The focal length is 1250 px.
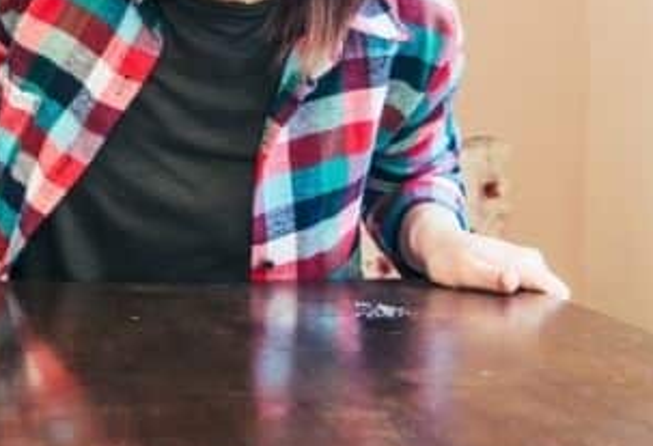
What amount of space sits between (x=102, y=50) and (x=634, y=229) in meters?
1.19

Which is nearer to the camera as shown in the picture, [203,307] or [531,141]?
[203,307]

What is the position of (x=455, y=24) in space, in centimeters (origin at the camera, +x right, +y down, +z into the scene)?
(11, -18, 110)

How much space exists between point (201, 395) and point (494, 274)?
425 millimetres

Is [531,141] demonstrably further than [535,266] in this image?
Yes

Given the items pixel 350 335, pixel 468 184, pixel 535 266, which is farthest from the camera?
pixel 468 184

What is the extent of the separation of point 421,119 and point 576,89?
3.74 ft

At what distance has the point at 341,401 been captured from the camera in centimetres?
58

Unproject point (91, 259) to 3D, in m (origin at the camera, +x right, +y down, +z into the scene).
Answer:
(-0.20, 0.03, 1.06)

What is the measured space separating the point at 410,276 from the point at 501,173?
926mm

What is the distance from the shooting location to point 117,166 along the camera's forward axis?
1.03 m

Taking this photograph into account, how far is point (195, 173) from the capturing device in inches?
41.1

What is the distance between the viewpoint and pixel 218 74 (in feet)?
3.41

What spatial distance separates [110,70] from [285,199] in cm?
18

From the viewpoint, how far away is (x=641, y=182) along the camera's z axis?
1961mm

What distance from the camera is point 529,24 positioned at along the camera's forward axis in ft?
7.09

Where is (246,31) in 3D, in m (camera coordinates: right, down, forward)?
(-0.07, -0.16, 1.03)

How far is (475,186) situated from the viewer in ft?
6.51

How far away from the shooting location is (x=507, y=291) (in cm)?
95

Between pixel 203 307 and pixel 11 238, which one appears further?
pixel 11 238

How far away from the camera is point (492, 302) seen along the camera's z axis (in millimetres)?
913

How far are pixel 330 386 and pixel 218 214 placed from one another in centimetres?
46

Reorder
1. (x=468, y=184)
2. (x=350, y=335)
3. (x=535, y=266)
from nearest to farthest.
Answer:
1. (x=350, y=335)
2. (x=535, y=266)
3. (x=468, y=184)
